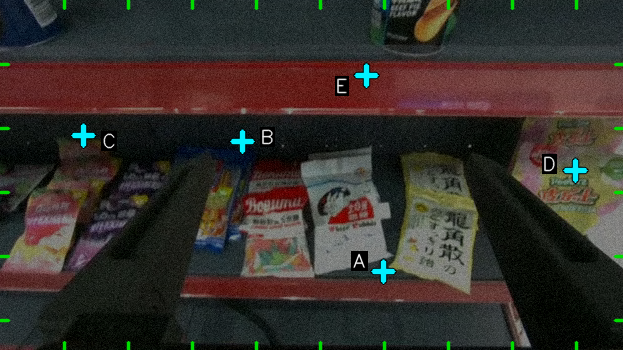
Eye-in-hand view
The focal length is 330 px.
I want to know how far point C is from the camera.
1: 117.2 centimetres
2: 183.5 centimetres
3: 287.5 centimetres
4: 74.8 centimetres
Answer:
4
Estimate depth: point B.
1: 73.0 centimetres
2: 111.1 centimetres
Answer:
1
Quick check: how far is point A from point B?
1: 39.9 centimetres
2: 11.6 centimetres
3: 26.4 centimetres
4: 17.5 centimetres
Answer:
1
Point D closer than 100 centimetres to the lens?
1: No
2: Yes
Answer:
2
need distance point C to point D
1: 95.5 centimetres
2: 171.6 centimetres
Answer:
1
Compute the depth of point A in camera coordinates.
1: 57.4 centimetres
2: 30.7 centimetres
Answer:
1
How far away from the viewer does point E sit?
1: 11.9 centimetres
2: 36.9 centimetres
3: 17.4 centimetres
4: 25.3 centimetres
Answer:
4
